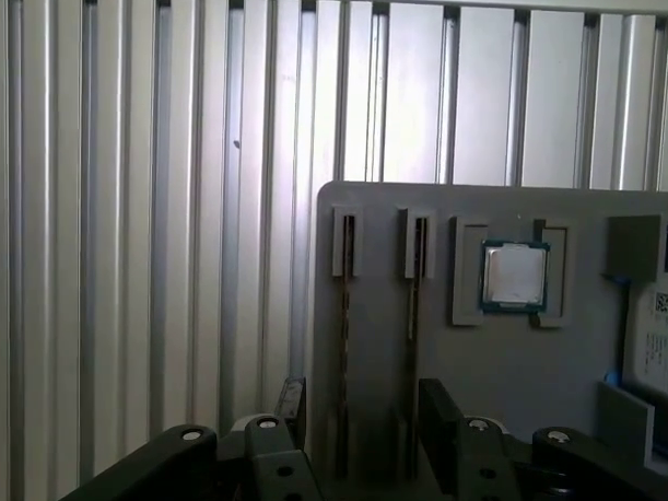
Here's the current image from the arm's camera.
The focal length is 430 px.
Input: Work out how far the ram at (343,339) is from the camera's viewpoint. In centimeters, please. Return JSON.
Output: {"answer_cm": 23.4}
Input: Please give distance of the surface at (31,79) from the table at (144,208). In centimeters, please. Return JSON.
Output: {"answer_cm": 9.3}
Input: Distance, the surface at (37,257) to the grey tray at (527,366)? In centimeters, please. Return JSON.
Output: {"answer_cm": 28.0}
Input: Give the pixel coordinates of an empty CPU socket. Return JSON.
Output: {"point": null}
